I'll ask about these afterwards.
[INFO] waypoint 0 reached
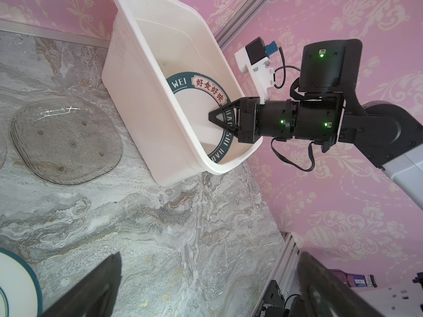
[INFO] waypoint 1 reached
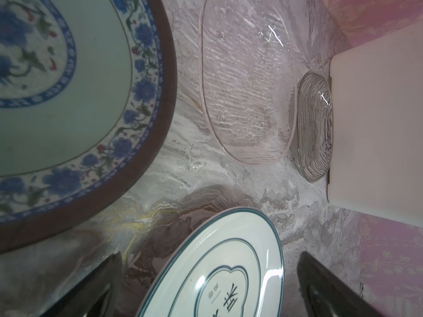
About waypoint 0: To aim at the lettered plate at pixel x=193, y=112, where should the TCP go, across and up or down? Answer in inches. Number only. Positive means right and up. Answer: (-1.2, 0.2)
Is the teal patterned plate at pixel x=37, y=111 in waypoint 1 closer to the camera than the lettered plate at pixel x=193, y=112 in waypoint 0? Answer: yes
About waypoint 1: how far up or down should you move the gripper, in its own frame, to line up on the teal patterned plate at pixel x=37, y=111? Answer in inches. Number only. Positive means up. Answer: 2.7
